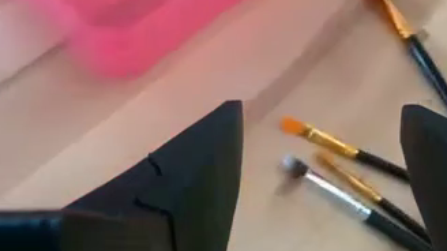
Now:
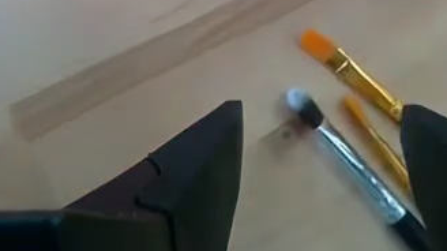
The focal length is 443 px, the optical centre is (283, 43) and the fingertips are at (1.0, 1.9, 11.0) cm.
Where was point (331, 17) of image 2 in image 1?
[297, 106]
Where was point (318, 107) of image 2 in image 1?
[303, 162]
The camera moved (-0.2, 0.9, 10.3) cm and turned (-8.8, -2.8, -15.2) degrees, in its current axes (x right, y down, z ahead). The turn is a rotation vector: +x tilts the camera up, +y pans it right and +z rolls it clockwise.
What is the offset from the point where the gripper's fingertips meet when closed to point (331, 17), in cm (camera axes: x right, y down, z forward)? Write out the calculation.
Match in image 1: (297, 106)
Lens distortion: small
Corrected for the turn = (297, 106) rotated by (8.8, 2.8, 15.2) degrees = (310, 43)
Shift in y = 43 - 17 = 26 px
Pixels from centre = 43 - 43 = 0 px
Depth = (focal length * move down - pixels from centre * move ahead) / shift = (443 * 0.9 - 0 * 10.3) / 26 = (398.7 - 0) / 26 = 398.7 / 26 = 15.3 cm
Right of the camera = (x - centre x) * depth / focal length = (331 - 283) * 15.3 / 443 = 1.7 cm
Down from the camera = (y - centre y) * depth / focal length = (17 - 43) * 15.3 / 443 = -0.9 cm
From the fingertips = (right, down, depth) - fingertips = (1.7, -0.9, 15.3) - (1.0, 1.9, 11.0) = (0.7, -2.8, 4.3) cm
If I closed now, would that point be between the fingertips? no
